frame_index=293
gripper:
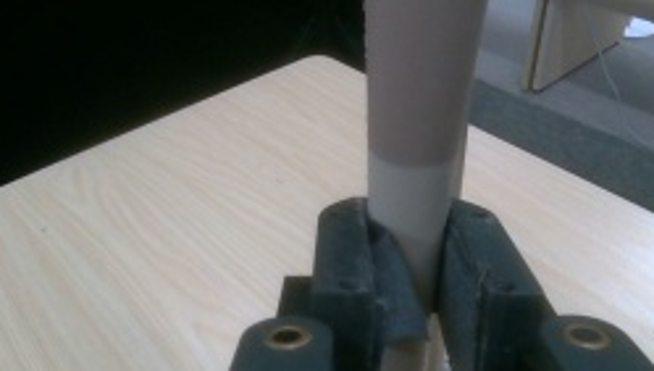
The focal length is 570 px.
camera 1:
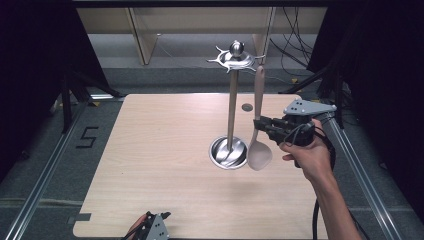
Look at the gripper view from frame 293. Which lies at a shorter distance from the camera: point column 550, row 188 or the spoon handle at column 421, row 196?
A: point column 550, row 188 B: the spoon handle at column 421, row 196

B

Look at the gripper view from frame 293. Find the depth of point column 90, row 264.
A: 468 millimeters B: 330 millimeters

A

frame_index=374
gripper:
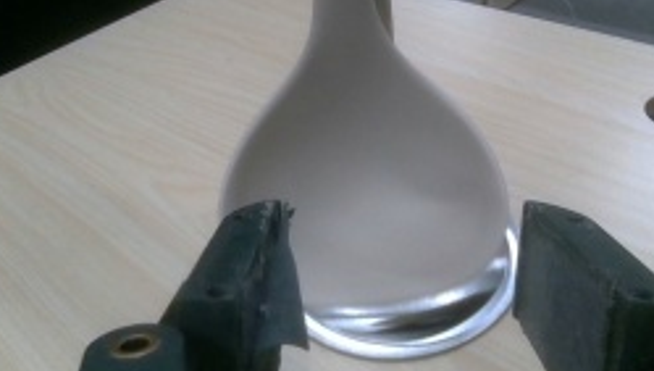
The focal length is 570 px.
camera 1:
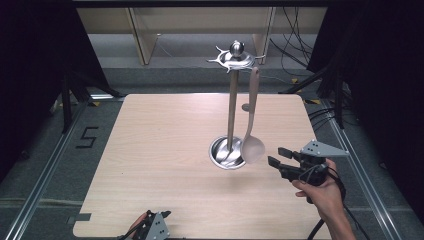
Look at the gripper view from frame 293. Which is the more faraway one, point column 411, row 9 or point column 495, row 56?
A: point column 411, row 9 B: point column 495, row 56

B

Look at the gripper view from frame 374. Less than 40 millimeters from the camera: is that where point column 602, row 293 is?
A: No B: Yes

A

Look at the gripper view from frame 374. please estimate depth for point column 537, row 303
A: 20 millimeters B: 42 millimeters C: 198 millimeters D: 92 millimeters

D

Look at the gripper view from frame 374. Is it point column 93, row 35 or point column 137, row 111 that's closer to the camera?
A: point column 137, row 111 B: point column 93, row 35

A

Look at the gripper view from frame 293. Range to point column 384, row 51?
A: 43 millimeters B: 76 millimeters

B

